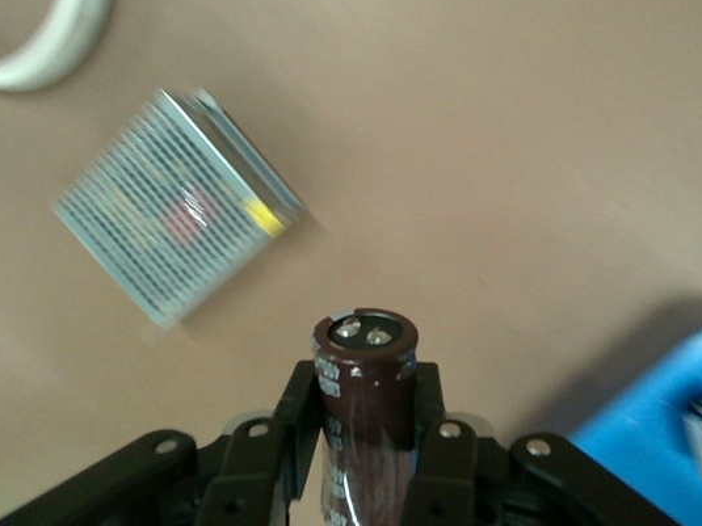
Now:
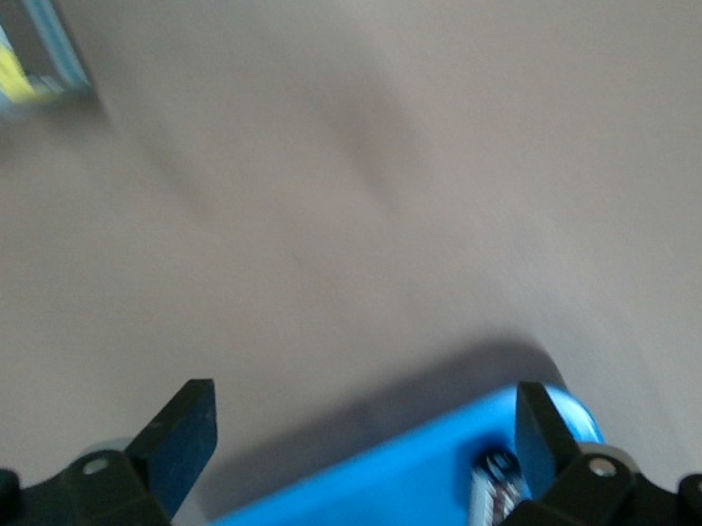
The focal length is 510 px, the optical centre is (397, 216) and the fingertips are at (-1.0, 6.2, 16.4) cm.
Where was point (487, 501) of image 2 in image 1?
out of view
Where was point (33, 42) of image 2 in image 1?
[265, 189]
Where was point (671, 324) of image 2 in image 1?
out of view
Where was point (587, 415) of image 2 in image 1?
out of view
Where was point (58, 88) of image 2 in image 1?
[289, 214]
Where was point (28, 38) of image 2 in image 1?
[261, 187]
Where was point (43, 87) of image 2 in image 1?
[282, 216]
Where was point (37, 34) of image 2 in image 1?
[264, 183]
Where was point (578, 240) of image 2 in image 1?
out of view
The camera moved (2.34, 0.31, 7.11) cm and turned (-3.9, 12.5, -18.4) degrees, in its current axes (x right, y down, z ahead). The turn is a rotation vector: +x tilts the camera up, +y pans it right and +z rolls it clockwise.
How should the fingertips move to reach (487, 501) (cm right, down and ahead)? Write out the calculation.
Same point in image 1: out of view, so can't triangulate
Depth ≈ 26.5 cm
Right of the camera ≈ 4.7 cm
Down from the camera ≈ 15.0 cm
From the fingertips = (right, down, depth) − fingertips = (4.7, 15.0, 26.5) − (-1.0, 6.2, 16.4) = (5.7, 8.8, 10.1) cm
Would closing now pinch that exact spot? no
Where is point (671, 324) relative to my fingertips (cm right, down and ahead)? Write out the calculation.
Same point in image 1: out of view, so can't triangulate
Depth ≈ 27.8 cm
Right of the camera = (x − centre x) × depth ÷ focal length = (671 − 397) × 27.8 ÷ 510 = 14.9 cm
Down from the camera = (y − centre y) × depth ÷ focal length = (324 − 216) × 27.8 ÷ 510 = 5.9 cm
From the fingertips = (right, down, depth) − fingertips = (14.9, 5.9, 27.8) − (-1.0, 6.2, 16.4) = (15.9, -0.3, 11.4) cm
Would closing now pinch that exact spot? no
